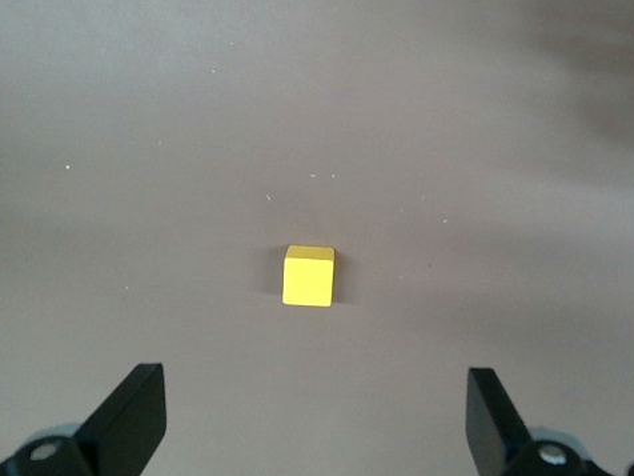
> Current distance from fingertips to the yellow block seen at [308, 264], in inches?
The distance separating the yellow block seen at [308, 264] from the fingertips is 14.3 inches.
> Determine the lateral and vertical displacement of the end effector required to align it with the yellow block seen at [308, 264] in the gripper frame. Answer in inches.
Aligning the claw with the yellow block seen at [308, 264] in the tool frame takes 1.3 inches to the left and 2.2 inches down.
